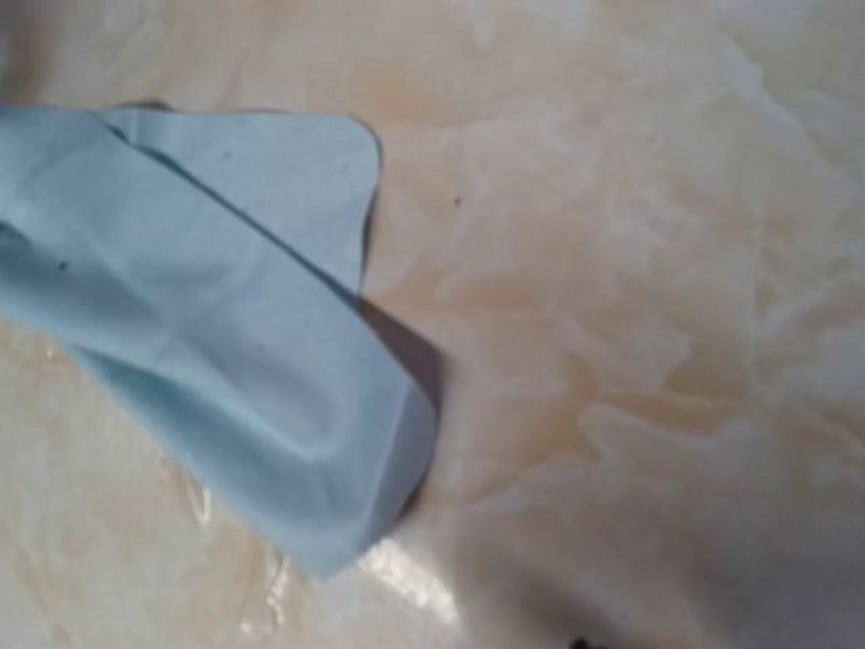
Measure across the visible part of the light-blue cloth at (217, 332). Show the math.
Physical size ~ 8.3 cm
Edge pixels: (217, 115), (217, 494)
Apparent size = 494 - 115 = 379 px
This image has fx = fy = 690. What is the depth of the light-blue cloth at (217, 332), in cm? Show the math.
Distance from the camera = focal length * physical size / apparent size = 690 * 8.3 / 379 = 15.1 cm
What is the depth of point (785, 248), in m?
0.113
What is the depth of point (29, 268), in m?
0.153
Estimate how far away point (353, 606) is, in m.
0.135
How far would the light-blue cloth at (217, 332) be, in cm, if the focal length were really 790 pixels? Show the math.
Distance from the camera = focal length * physical size / apparent size = 790 * 8.3 / 379 = 17.3 cm
